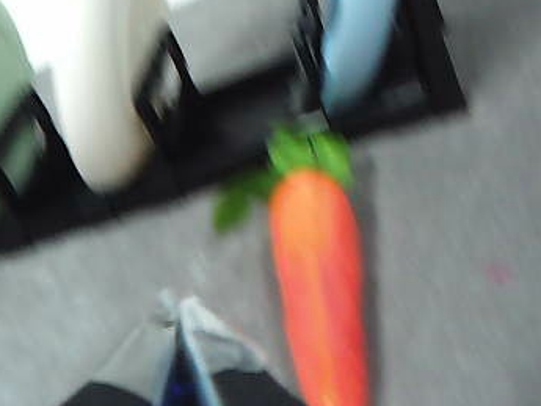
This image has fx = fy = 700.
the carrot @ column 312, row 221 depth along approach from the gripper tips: 7.1 in
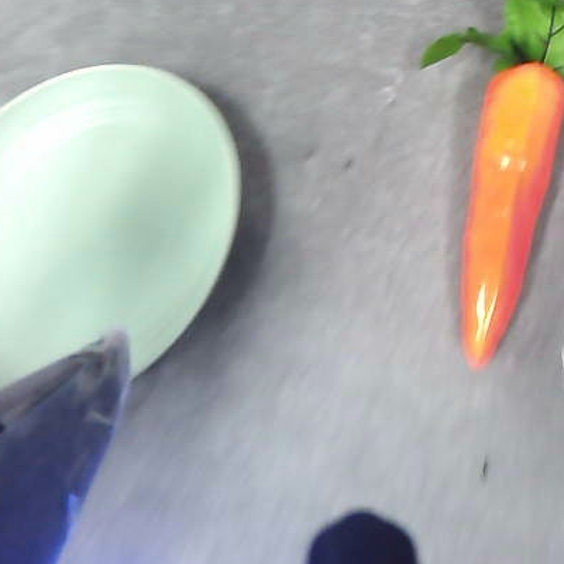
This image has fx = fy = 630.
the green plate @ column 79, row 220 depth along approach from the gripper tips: 9.2 in
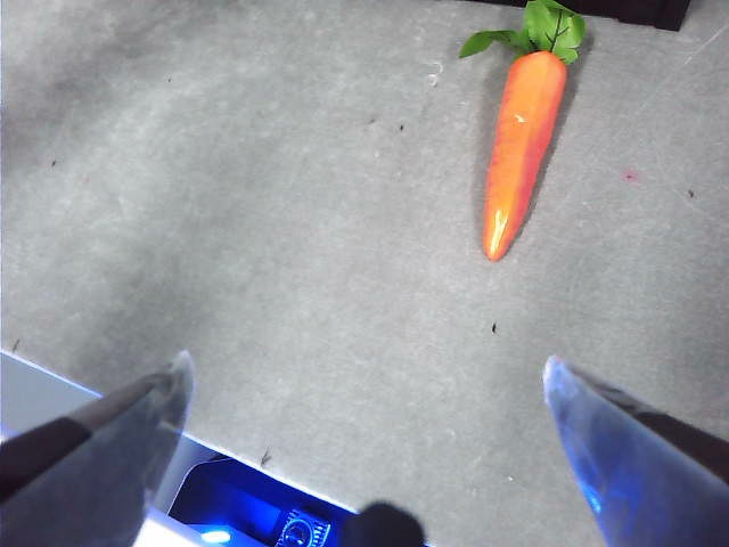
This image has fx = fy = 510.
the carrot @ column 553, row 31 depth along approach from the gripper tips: 10.6 in
